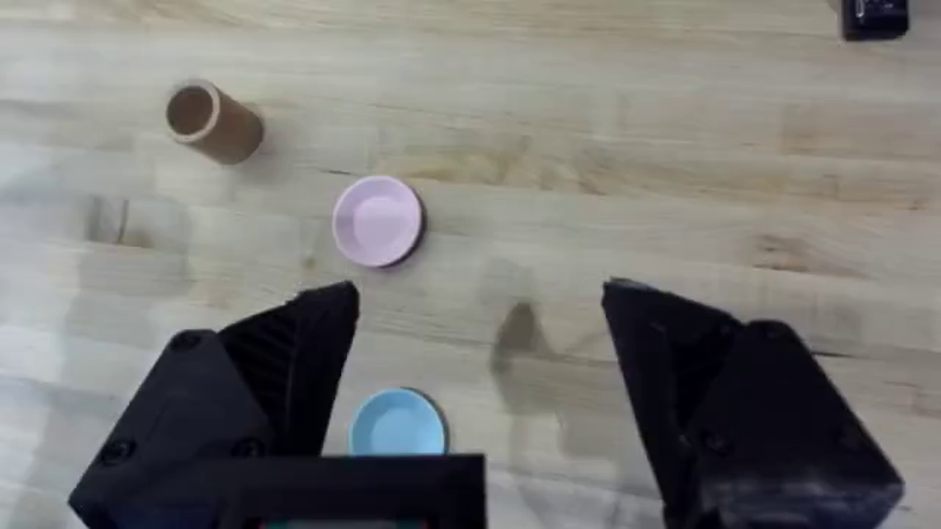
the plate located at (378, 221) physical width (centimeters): 8
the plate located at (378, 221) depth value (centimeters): 47
